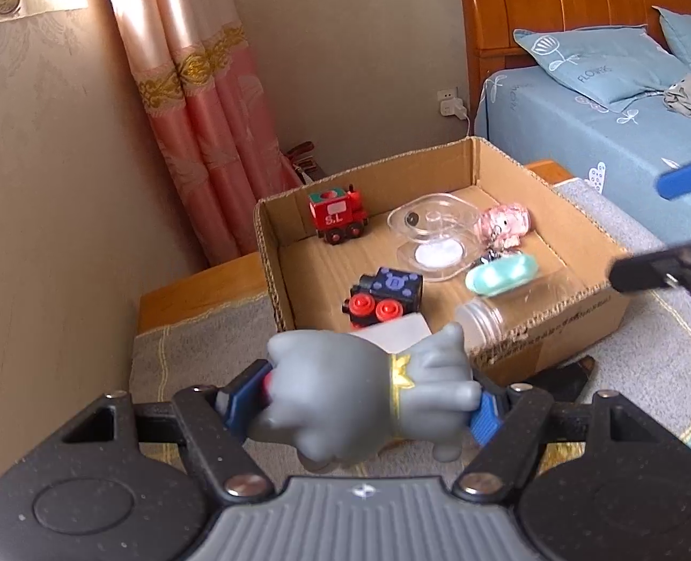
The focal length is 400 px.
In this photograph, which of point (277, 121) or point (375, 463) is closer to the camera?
point (375, 463)

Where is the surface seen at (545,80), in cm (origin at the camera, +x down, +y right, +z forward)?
(-60.7, 60.1, 98.8)

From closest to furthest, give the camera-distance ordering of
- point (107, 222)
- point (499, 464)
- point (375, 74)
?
point (499, 464)
point (107, 222)
point (375, 74)

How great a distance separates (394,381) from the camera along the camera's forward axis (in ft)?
0.390

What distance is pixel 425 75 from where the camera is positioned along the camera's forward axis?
1256 mm

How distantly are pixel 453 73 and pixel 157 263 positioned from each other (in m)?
1.223

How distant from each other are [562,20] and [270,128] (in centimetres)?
105.6

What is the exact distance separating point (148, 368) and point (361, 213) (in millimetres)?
259

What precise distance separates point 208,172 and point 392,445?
1.772 ft

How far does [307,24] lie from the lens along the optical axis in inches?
41.53

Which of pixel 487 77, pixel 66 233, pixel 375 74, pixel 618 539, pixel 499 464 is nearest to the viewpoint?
pixel 618 539

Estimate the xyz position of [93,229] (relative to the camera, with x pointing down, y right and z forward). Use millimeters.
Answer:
(-54, -273, 368)

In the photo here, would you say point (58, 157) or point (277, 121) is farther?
point (277, 121)

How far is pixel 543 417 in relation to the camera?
0.081m

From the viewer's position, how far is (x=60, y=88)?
32.4 cm

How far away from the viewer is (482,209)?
0.405m

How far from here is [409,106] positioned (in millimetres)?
1321

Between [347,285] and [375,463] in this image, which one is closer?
[375,463]

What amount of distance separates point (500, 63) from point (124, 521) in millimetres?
1375

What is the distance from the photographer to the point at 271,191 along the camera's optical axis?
80.5cm

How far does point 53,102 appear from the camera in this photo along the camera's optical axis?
308 mm

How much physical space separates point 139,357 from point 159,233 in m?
0.275

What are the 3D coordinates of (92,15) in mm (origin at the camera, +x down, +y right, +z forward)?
(-388, -383, 404)
